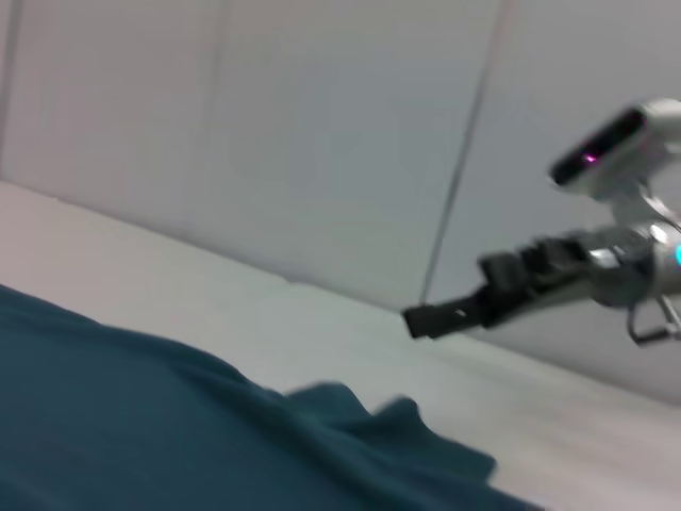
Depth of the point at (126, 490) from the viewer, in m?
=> About 0.373 m.
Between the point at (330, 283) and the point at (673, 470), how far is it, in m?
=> About 0.476 m.
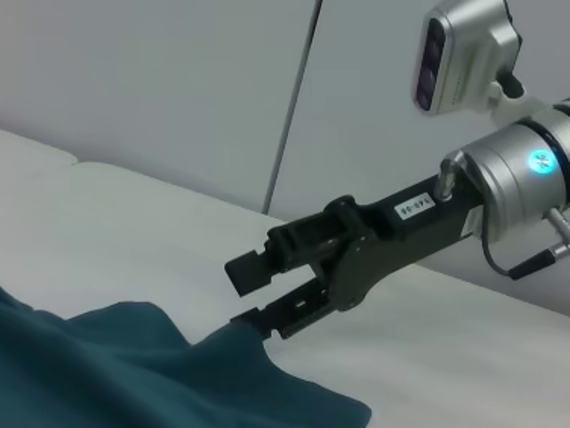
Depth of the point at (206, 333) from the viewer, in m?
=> About 0.569 m.
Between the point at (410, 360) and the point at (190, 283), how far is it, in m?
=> About 0.156 m.
